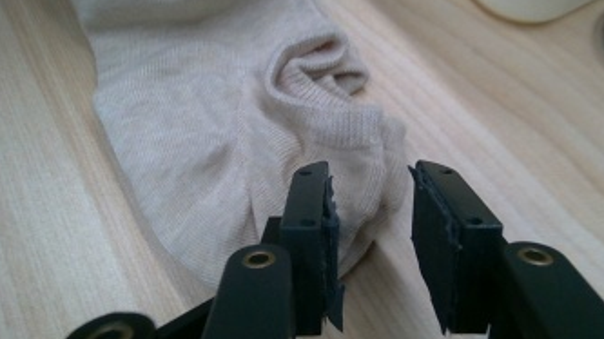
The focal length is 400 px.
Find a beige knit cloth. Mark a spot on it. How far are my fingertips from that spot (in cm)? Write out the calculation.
Where the fingertips would meet: at (369, 189), depth ≈ 11.2 cm
Beige knit cloth: at (231, 71), depth ≈ 13.8 cm
Ahead = object depth − fingertip depth = 13.8 − 11.2 = 2.6 cm
Right of the fingertips ≈ -4.7 cm
Down from the fingertips ≈ -4.0 cm
Distance = √(ahead² + right² + down²) = √(2.6² + (-4.7)² + (-4.0)²) = 6.7 cm
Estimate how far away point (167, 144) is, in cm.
11.7
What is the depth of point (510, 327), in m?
0.063
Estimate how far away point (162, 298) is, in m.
0.113
